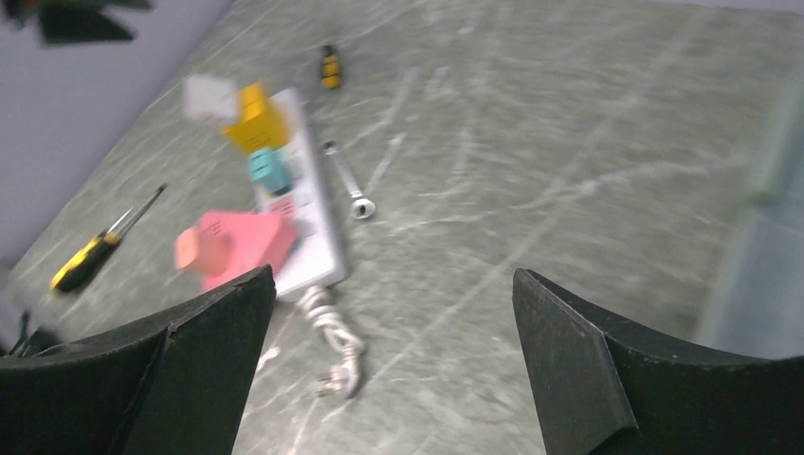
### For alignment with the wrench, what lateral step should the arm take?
left by 0.049 m

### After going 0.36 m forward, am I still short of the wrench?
no

